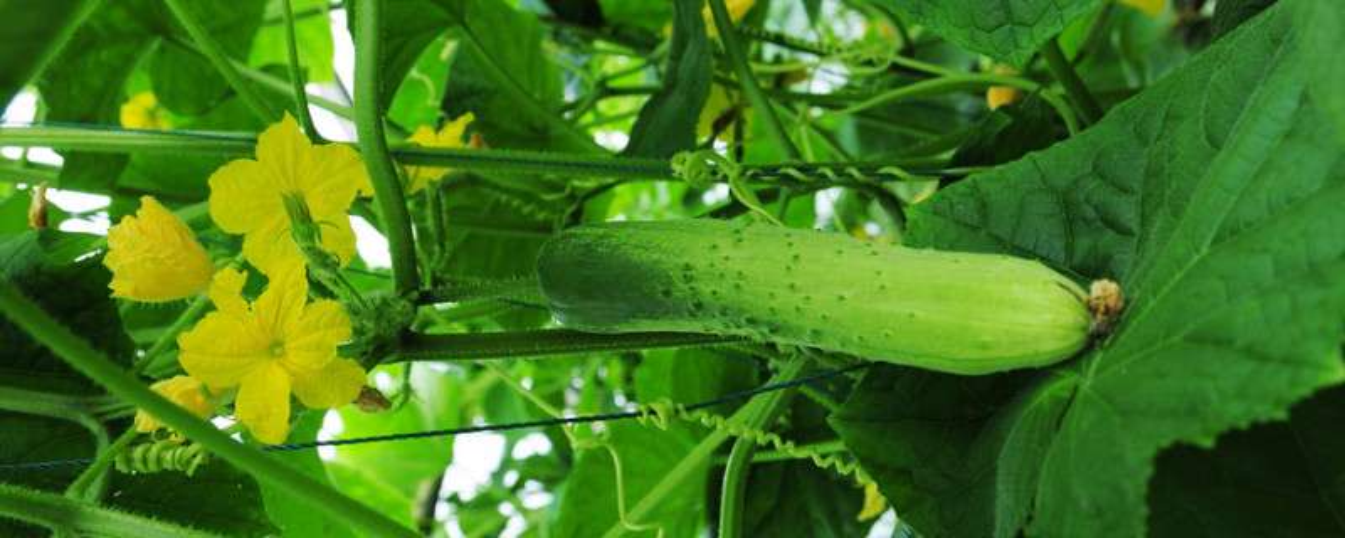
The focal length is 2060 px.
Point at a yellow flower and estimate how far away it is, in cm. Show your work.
Pixel: (271, 350)
Edge pixels: (202, 320), (358, 389)
Apparent size = sqrt((358 - 202)^2 + (389 - 320)^2) = 171 px
True size: about 4.0 cm
Depth = focal length * true size / apparent size = 2060 * 4.0 / 171 = 48.2 cm
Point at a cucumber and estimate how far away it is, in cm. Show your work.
Pixel: (816, 291)
Edge pixels: (538, 266), (1088, 321)
Apparent size = sqrt((1088 - 538)^2 + (321 - 266)^2) = 553 px
True size: about 12.3 cm
Depth = focal length * true size / apparent size = 2060 * 12.3 / 553 = 45.8 cm
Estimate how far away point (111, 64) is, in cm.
65.1
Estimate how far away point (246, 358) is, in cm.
47.8
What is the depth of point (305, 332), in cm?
47.6
